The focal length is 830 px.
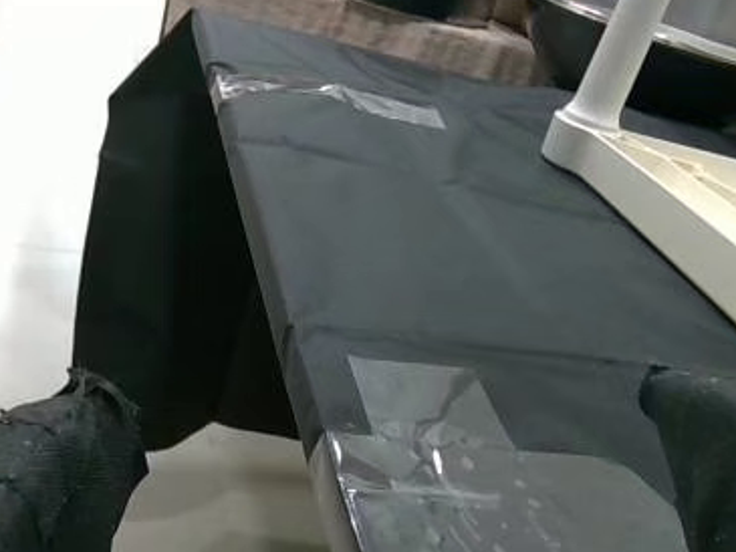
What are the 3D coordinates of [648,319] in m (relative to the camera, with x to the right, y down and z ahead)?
(0.150, 0.024, 0.446)

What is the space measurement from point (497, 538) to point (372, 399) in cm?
7.2

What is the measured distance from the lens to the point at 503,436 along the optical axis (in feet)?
0.990

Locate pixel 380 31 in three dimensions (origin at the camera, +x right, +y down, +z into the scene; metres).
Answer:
(0.016, -0.342, 1.177)

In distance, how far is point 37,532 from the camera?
0.072 m

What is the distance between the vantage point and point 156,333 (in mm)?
913

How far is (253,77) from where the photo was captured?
0.623 meters

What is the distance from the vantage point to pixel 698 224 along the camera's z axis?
1.732 feet

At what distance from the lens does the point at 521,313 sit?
0.403 meters

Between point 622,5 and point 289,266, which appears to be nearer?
point 289,266

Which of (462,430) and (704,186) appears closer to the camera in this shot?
(462,430)

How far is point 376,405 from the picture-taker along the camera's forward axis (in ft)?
0.971

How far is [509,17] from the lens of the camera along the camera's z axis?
1313 mm

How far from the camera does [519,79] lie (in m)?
1.262

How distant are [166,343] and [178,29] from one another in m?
0.342

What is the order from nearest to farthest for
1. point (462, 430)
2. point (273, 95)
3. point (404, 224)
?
point (462, 430)
point (404, 224)
point (273, 95)

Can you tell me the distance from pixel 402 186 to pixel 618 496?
0.267m

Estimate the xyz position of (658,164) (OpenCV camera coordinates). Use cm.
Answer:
(22.0, -8.4, 63.9)

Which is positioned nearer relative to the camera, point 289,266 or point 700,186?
point 289,266

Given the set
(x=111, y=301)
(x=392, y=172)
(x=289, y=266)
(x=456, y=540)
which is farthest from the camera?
(x=111, y=301)

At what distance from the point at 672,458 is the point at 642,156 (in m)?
0.583

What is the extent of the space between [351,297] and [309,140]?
0.197 m

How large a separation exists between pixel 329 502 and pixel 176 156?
2.076ft
